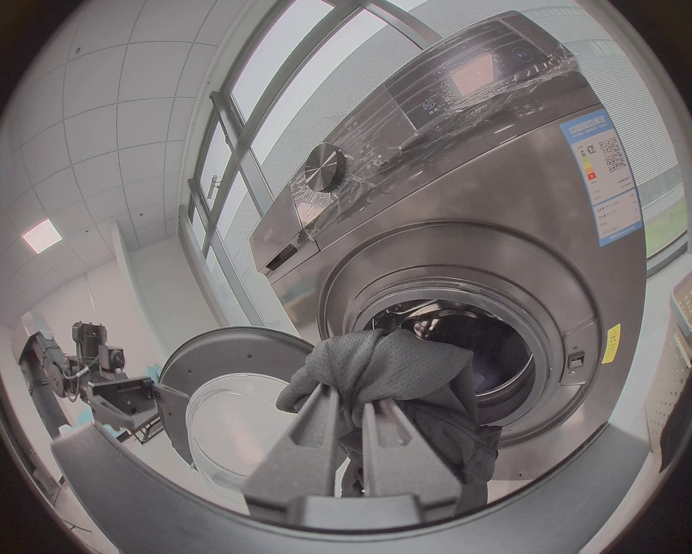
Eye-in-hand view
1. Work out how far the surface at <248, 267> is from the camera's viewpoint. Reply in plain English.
The surface at <248, 267> lies at roughly 2119 millimeters from the camera.
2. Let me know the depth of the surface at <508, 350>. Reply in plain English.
The z-distance from the camera to the surface at <508, 350> is 371 millimeters.
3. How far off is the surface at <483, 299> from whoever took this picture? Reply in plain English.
The surface at <483, 299> has a depth from the camera of 169 millimeters.
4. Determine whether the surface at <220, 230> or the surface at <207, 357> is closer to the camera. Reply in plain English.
Looking at the surface at <220, 230> and the surface at <207, 357>, the camera sits closer to the surface at <207, 357>.
